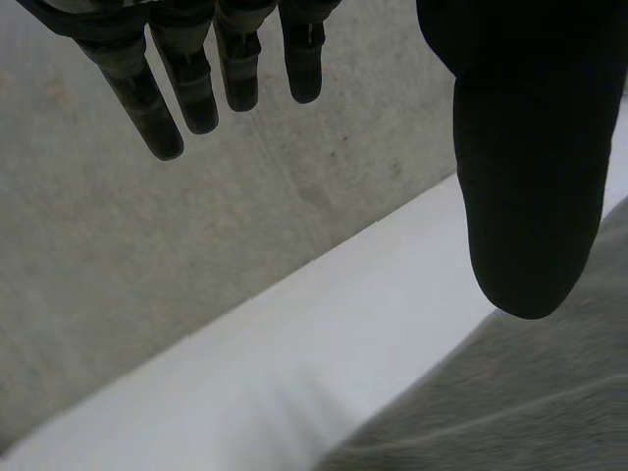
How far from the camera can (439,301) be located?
1.279 ft

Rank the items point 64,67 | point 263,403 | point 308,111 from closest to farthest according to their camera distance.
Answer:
point 263,403
point 64,67
point 308,111

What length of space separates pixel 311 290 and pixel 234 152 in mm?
261

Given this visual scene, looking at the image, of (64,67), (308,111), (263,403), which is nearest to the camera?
(263,403)

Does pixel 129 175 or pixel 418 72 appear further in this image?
pixel 418 72

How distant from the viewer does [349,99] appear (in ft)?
2.31

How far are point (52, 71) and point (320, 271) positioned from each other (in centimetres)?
48.2

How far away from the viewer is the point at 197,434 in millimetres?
376

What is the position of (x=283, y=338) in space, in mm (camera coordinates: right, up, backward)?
(-40, -123, -479)

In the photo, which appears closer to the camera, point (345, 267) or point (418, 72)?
point (345, 267)

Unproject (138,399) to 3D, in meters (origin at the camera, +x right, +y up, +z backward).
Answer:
(-0.230, -0.211, -0.499)

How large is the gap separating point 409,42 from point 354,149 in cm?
24.2

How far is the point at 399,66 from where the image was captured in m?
0.74

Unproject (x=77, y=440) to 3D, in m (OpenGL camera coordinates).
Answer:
(-0.296, -0.250, -0.474)

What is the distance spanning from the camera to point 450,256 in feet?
1.52

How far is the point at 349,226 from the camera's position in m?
0.73

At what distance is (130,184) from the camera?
22.81 inches

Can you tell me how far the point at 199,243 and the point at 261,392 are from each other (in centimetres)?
30.8

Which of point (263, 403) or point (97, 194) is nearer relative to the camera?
point (263, 403)

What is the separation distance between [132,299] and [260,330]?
0.720ft

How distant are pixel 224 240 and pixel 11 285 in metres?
0.30

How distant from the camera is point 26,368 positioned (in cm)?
54.9

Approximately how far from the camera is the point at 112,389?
22.60 inches
